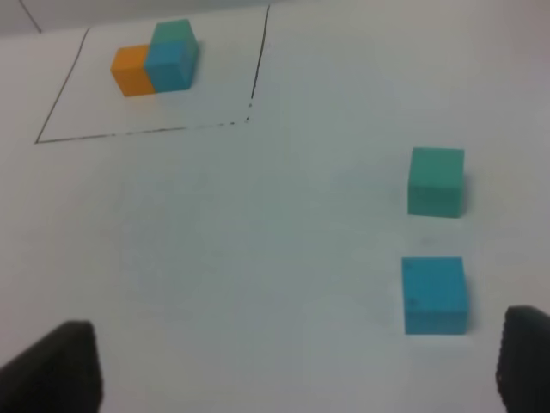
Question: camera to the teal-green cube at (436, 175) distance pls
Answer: The teal-green cube at (436, 175) appears at a camera distance of 38.6 centimeters.

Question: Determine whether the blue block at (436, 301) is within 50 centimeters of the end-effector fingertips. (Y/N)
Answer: Y

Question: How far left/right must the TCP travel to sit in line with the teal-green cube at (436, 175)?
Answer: The lateral shift required before the jaws line up with the teal-green cube at (436, 175) is 12.2 centimeters right.

